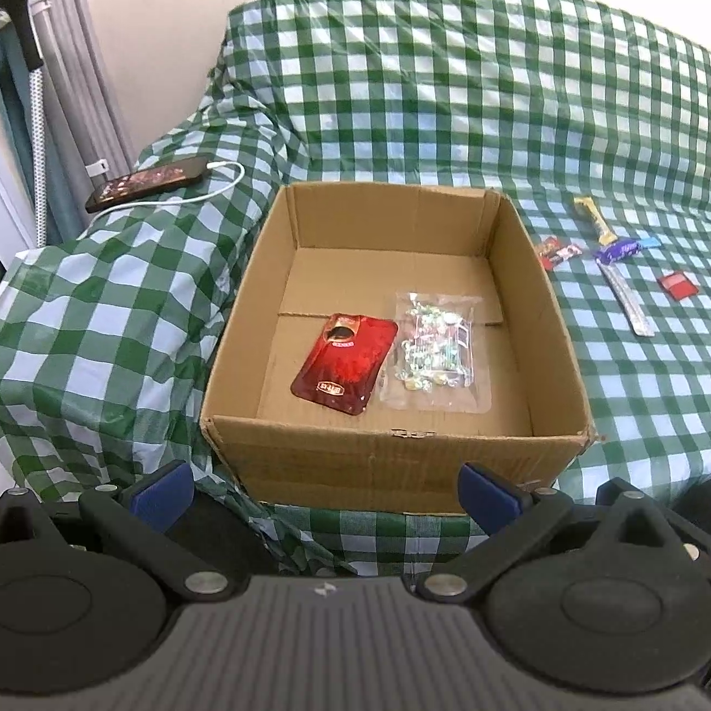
<question>How wide must the gripper open to fit around the red pouch? No need to be exact.</question>
<answer>0.07 meters</answer>
<question>Next: the phone or the open cardboard box, which is closer to the camera?</question>
<answer>the open cardboard box</answer>
